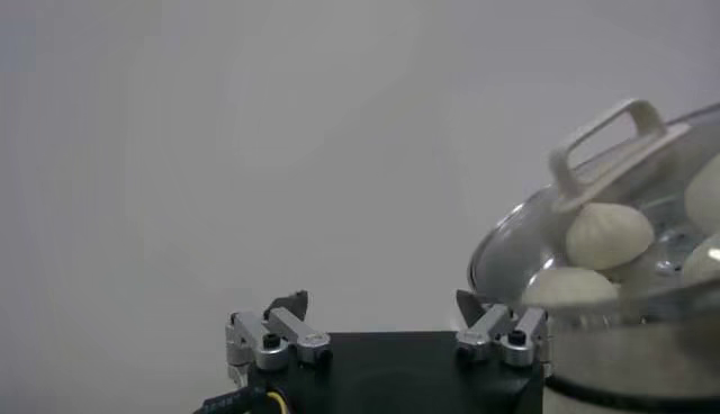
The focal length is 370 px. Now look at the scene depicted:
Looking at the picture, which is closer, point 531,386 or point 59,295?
point 531,386

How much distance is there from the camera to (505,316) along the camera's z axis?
7.26 inches

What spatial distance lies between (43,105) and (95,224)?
21.2 centimetres

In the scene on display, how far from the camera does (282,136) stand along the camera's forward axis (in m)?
0.627

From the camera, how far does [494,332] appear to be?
0.564ft

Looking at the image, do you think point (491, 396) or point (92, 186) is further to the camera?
point (92, 186)

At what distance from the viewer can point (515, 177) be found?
633mm

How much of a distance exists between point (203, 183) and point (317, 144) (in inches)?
8.15

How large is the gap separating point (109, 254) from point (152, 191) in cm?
13.5

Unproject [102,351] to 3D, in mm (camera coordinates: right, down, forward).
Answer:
(-455, 245, 651)

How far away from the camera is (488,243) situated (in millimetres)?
398

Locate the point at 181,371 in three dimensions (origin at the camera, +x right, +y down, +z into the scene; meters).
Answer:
(-0.316, 0.280, 0.652)

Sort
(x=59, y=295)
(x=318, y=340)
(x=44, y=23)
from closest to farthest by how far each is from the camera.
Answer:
(x=318, y=340) → (x=44, y=23) → (x=59, y=295)

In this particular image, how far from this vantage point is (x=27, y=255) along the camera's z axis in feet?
2.079

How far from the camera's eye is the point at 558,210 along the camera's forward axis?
387 mm

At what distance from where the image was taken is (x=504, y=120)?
63.0 centimetres

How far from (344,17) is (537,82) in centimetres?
34.1

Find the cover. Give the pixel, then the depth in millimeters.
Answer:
(512, 241), 394 millimeters
